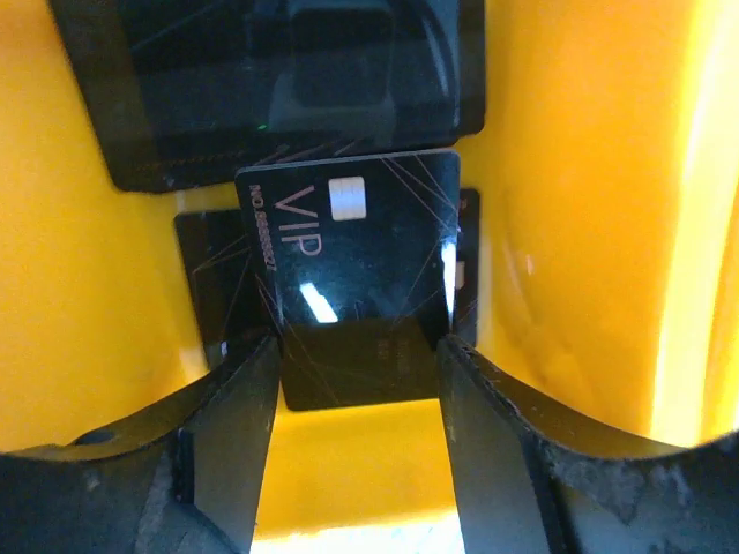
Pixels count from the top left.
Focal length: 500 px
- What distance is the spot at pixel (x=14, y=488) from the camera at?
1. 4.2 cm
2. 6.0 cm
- 1. 4.2 cm
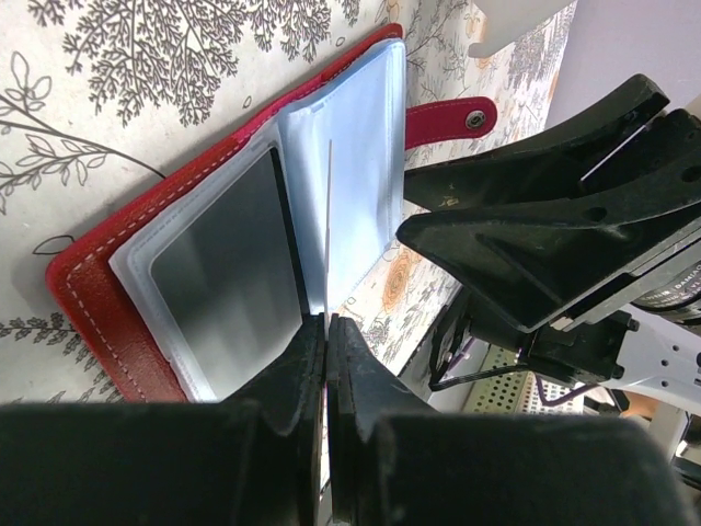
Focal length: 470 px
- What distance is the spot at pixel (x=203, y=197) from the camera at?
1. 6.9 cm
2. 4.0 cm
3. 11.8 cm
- 3. 11.8 cm
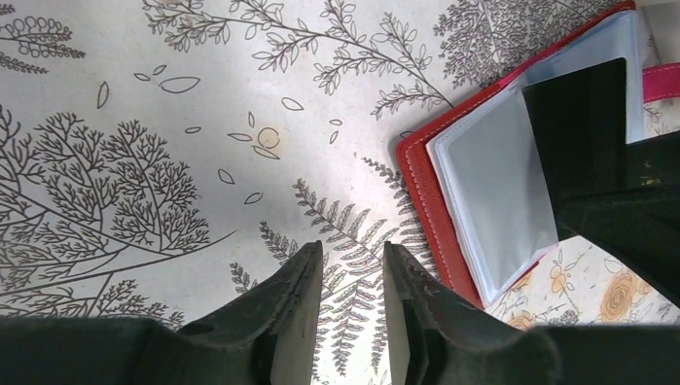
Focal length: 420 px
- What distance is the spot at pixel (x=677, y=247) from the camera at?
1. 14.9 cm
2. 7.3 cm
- 1. 14.9 cm
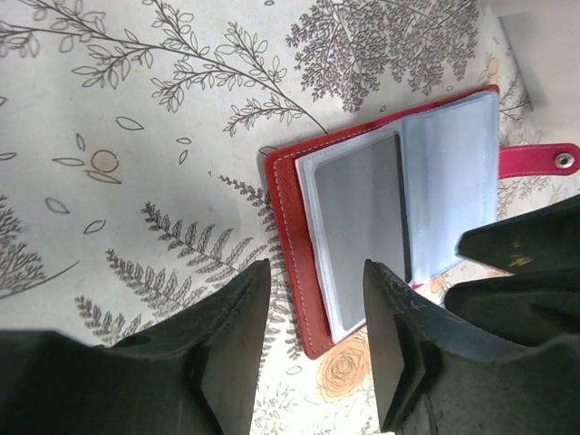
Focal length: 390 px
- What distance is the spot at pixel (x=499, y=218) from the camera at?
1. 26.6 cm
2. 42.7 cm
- 1. 26.6 cm
